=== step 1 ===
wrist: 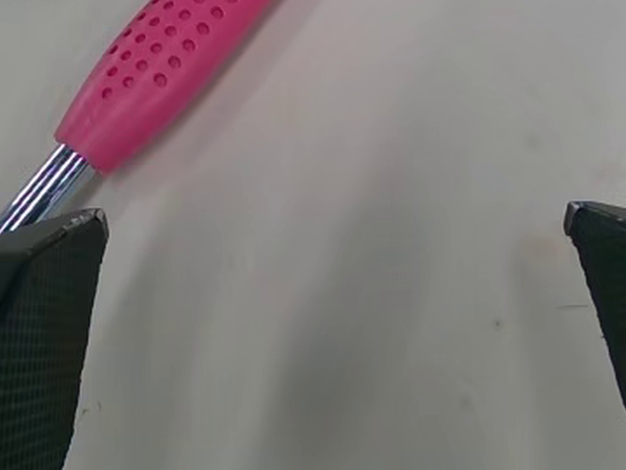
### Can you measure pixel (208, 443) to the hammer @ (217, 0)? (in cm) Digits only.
8.8

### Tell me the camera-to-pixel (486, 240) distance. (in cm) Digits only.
13.7

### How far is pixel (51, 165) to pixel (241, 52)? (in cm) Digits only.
4.9

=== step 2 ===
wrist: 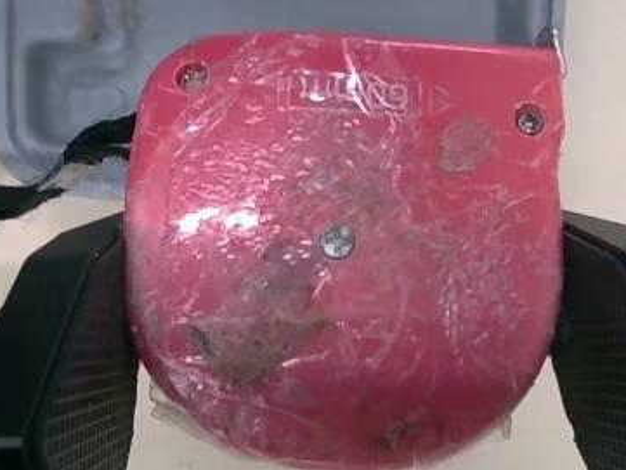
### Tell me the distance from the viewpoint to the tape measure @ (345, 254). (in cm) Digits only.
8.5

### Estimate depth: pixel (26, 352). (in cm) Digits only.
6.5

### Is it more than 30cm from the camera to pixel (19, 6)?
no

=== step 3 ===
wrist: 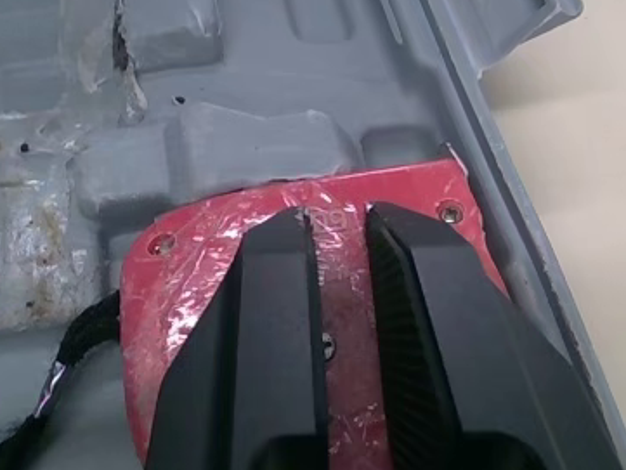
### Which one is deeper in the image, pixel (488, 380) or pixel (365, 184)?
pixel (365, 184)

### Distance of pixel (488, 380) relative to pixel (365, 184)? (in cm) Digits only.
5.0

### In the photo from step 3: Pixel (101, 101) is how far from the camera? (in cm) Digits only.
14.0

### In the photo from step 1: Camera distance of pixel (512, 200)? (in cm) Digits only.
13.9

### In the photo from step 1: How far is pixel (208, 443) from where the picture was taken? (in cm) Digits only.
13.0

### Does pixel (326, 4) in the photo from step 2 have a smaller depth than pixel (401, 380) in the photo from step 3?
no

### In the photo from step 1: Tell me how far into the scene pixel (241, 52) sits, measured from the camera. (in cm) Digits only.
15.1

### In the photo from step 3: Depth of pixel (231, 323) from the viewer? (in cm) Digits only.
7.4

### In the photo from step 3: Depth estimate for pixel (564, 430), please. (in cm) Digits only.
6.3

